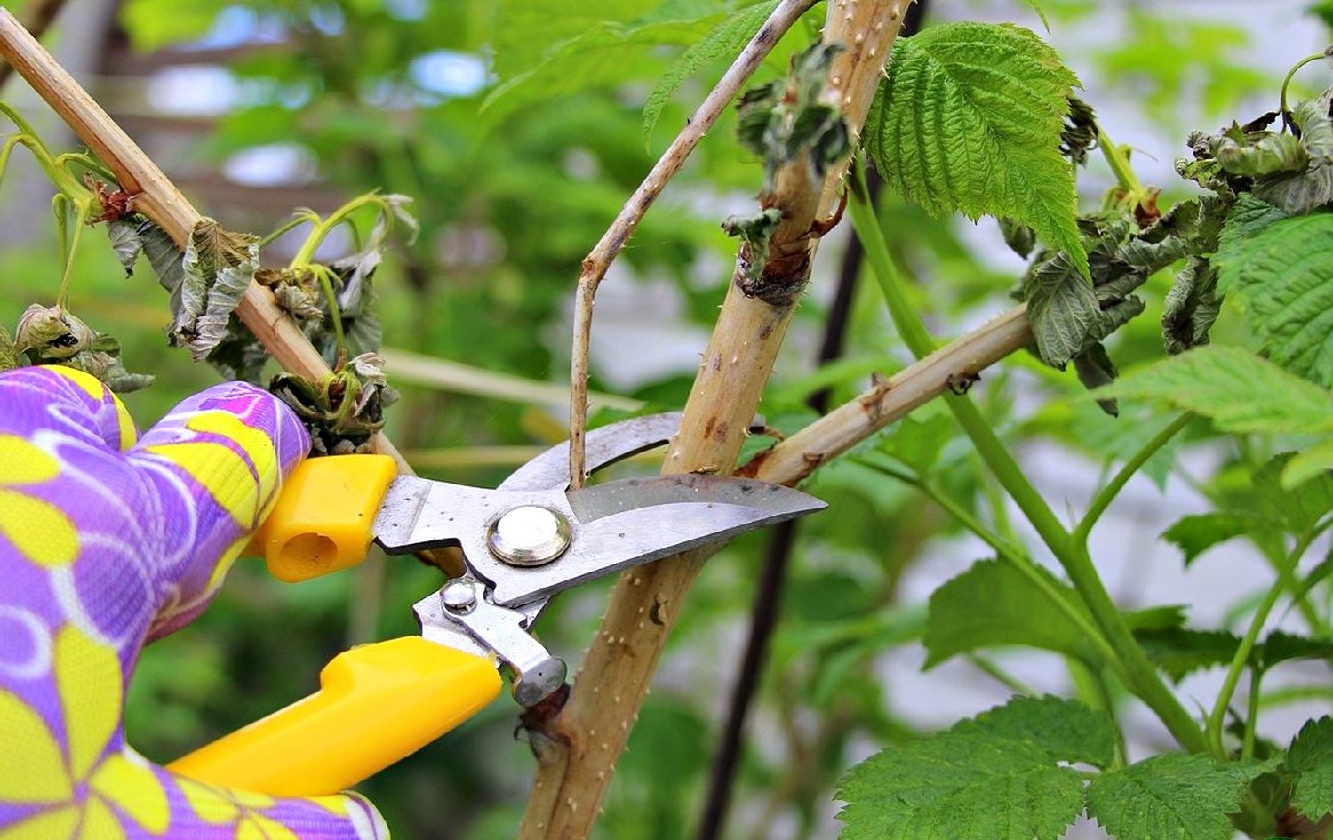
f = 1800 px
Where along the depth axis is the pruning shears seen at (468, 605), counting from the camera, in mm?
363 mm
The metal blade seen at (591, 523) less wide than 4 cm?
Yes
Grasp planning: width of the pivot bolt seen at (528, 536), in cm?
1.7 cm
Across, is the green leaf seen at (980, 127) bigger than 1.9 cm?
Yes
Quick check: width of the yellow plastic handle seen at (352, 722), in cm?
2.2 cm
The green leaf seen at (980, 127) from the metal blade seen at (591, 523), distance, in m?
0.115 m
